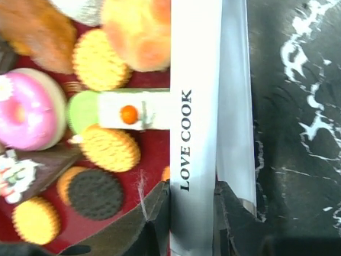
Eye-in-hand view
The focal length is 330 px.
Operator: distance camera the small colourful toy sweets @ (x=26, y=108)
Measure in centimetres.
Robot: roughly 28.0cm
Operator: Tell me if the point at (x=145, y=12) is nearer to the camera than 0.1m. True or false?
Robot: false
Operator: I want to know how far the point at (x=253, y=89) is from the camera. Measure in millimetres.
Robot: roughly 243mm
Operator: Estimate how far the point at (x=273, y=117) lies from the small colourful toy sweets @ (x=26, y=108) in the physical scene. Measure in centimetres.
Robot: roughly 19.5cm
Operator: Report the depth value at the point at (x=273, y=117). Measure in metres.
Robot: roughly 0.241m
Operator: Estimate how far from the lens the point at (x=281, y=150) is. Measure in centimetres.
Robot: roughly 24.3cm
